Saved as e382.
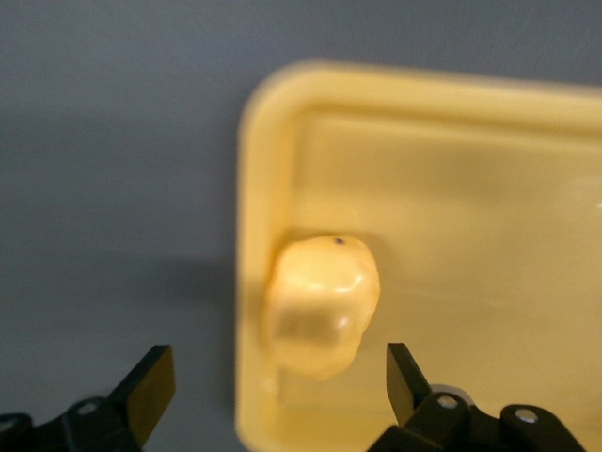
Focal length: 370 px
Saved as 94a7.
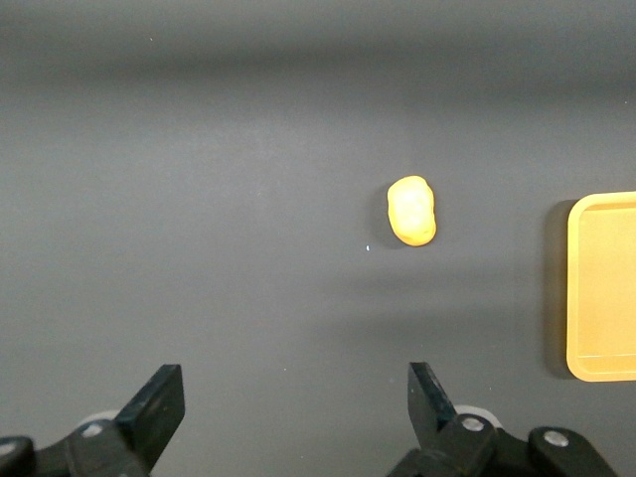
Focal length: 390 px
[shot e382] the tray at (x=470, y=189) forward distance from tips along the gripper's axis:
5.9 centimeters
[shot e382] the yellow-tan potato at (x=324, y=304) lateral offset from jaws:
Right: 2.1 centimeters
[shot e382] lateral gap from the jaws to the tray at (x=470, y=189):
Right: 10.9 centimeters
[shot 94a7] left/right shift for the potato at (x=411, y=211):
Right: 12.7 centimeters
